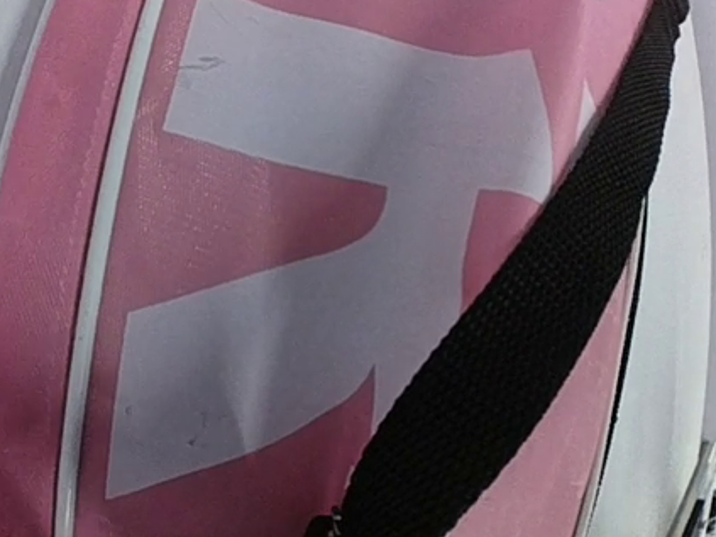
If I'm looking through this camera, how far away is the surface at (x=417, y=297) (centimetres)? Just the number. 14.4
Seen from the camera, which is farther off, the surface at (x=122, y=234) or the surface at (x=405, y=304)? surface at (x=405, y=304)
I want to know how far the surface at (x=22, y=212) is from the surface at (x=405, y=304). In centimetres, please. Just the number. 9.1
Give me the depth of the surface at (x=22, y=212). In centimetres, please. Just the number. 8.5
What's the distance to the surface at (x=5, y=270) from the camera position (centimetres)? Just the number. 8.3
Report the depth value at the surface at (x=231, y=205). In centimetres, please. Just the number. 11.5
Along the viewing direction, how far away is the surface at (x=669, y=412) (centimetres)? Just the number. 42.7
